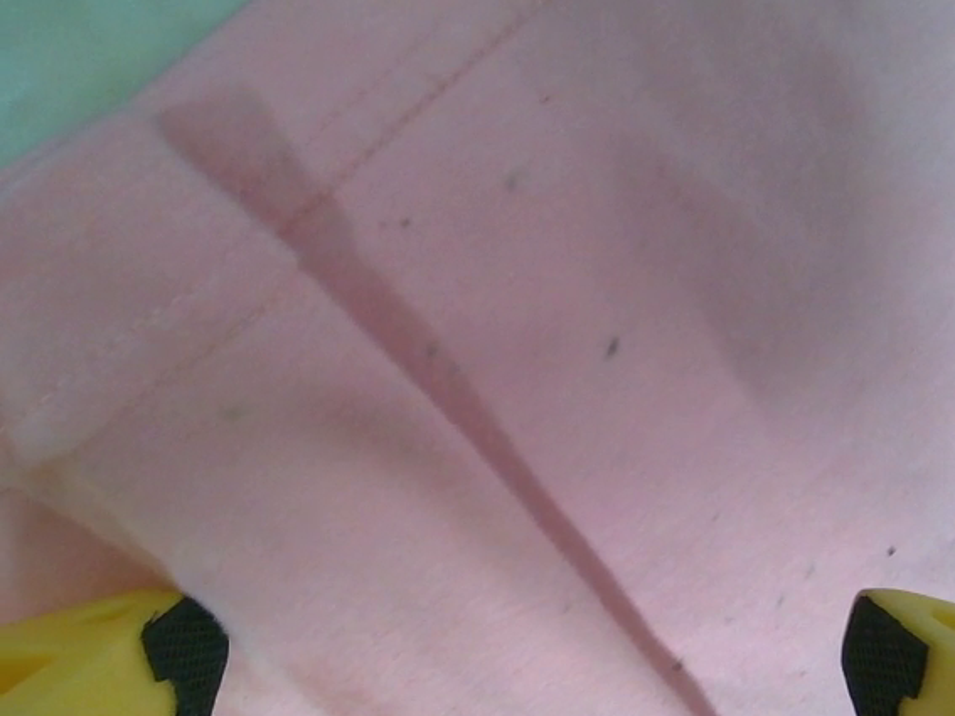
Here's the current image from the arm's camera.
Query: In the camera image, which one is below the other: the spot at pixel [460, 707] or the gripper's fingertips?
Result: the spot at pixel [460, 707]
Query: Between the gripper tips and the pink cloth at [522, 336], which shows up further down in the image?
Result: the gripper tips
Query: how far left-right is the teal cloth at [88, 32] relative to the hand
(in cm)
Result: 5.6 to the left
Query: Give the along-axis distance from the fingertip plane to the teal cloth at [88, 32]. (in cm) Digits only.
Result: 2.2
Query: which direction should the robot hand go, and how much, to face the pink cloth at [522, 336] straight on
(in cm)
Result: 0.2 to the left; 3.1 up
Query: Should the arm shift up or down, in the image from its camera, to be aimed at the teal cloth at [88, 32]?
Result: up
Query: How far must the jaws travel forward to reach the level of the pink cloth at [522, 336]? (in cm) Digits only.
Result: 3.0
